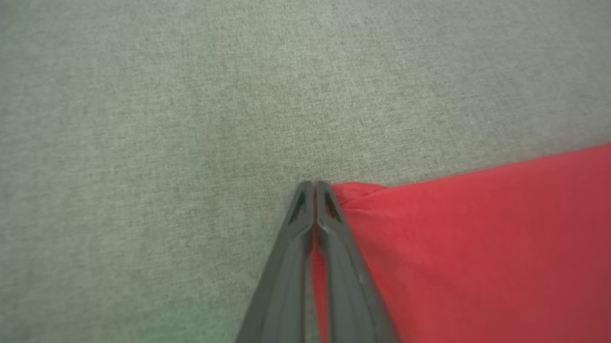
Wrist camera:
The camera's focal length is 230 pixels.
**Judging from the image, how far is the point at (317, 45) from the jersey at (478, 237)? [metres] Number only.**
0.114

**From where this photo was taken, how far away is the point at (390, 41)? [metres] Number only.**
0.117

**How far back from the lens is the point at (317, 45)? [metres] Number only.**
0.111

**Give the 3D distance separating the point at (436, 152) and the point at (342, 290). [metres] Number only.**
0.078

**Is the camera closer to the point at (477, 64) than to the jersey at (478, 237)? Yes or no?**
No

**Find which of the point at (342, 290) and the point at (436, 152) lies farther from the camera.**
point at (436, 152)

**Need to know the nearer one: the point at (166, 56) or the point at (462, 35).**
point at (166, 56)

